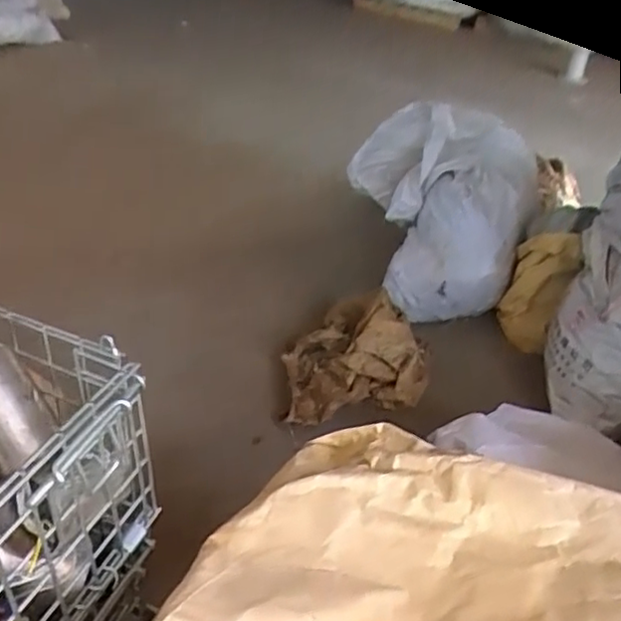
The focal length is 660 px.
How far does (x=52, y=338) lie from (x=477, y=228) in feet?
4.204

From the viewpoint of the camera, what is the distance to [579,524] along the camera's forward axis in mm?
773

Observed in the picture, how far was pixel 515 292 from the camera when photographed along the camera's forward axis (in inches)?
70.08

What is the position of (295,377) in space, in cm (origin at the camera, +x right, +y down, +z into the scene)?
(-3.8, 16.7, 163.5)

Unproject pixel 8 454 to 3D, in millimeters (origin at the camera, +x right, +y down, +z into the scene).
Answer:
(-320, 152, 696)

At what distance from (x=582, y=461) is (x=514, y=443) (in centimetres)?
12.6

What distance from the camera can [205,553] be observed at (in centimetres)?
71.5

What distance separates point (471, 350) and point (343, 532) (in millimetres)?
1050

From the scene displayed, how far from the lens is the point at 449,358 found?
1.691 meters

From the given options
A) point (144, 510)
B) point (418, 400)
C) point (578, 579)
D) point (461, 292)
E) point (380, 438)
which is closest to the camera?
point (578, 579)

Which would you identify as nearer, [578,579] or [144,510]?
[578,579]

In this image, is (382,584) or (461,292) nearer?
(382,584)

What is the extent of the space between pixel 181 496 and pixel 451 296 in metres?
0.899

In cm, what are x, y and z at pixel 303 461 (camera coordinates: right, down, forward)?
(-1.1, 21.5, 93.5)

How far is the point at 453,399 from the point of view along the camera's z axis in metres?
1.645

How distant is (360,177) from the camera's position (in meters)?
1.940

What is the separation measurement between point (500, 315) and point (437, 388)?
1.044 ft

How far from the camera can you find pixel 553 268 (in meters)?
1.699

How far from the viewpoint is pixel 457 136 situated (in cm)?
174.9

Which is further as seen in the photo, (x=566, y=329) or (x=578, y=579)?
(x=566, y=329)

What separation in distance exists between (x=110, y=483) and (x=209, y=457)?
725 millimetres

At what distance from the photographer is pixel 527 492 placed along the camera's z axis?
2.632 feet

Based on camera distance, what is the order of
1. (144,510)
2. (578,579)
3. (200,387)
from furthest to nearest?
(200,387) > (144,510) > (578,579)
